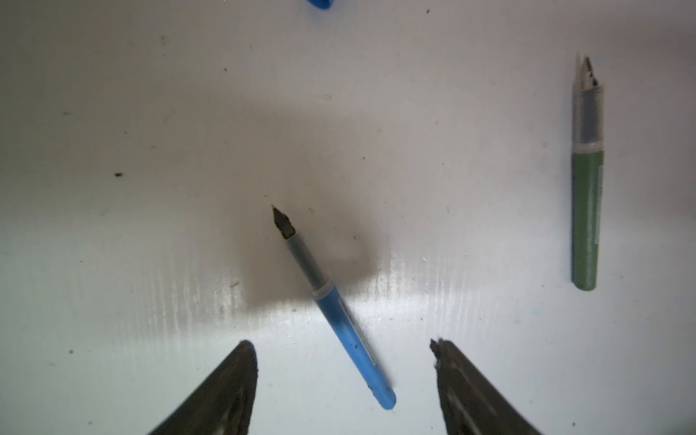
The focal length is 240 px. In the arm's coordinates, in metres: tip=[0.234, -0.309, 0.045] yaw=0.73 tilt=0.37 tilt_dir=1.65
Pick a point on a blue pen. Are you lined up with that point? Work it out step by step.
Blue pen: pixel (335, 308)
Going straight down, the gripper lands at: (332, 317)
Offset right in the picture ≈ 0.002 m
Offset up in the picture ≈ 0.004 m
Picture right, in the arm's axes = (cos(yaw), sin(yaw)) = (cos(0.73), sin(0.73)) = (0.745, 0.667)
Picture up, in the arm's axes = (-sin(yaw), cos(yaw)) = (-0.667, 0.745)
Move = offset right × picture right + offset up × picture up = 0.002 × (0.745, 0.667) + 0.004 × (-0.667, 0.745) = (-0.001, 0.004) m
New position = tip + move = (0.234, -0.309) + (-0.001, 0.004) = (0.233, -0.305) m
Distance to move = √((-0.001)² + 0.004²) = 0.004 m
Lined up (within 0.02 m)? 0.004 < 0.02, so yes
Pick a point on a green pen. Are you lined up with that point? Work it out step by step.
Green pen: pixel (586, 177)
Going straight down, the gripper lands at: (332, 317)
Offset right in the picture ≈ 0.137 m
Offset up in the picture ≈ 0.064 m
Picture right, in the arm's axes = (cos(yaw), sin(yaw)) = (cos(0.73), sin(0.73)) = (0.745, 0.667)
Picture up, in the arm's axes = (-sin(yaw), cos(yaw)) = (-0.667, 0.745)
Move = offset right × picture right + offset up × picture up = 0.137 × (0.745, 0.667) + 0.064 × (-0.667, 0.745) = (0.059, 0.139) m
New position = tip + move = (0.234, -0.309) + (0.059, 0.139) = (0.293, -0.170) m
Distance to move = √(0.059² + 0.139²) = 0.151 m
Lined up (within 0.02 m)? 0.151 ≥ 0.02, so no
